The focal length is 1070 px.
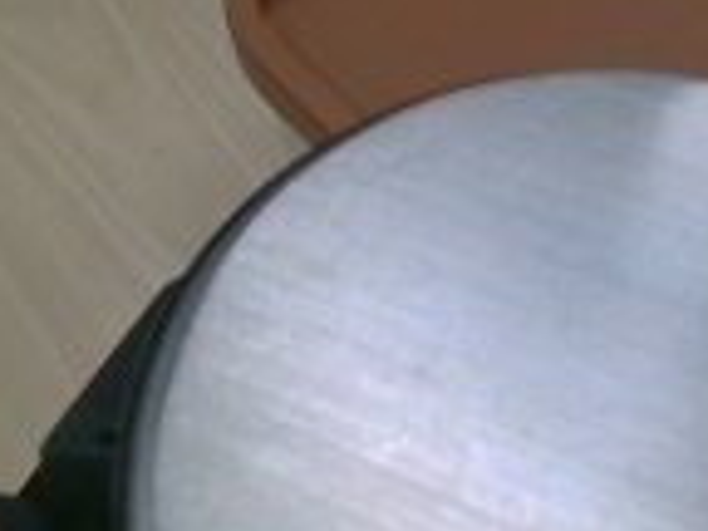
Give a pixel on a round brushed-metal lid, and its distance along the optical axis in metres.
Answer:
(641, 479), 0.063 metres

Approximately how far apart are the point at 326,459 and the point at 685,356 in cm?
2.4

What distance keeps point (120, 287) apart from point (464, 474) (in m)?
0.26

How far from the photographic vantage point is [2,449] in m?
0.29

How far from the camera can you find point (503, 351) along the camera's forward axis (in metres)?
0.07

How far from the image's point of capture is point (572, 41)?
231 mm

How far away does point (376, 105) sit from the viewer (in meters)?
0.23

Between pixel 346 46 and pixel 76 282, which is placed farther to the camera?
pixel 76 282

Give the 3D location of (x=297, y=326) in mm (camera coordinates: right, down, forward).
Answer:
(-4, 4, 71)

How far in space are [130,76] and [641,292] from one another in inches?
12.80

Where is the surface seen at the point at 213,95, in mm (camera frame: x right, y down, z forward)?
(-46, -57, 363)

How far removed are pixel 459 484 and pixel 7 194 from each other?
306 millimetres

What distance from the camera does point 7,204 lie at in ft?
1.13

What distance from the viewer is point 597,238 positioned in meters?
0.07

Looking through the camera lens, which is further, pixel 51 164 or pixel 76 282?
pixel 51 164

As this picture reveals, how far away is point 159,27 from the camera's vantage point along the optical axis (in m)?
0.39

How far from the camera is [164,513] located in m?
0.07
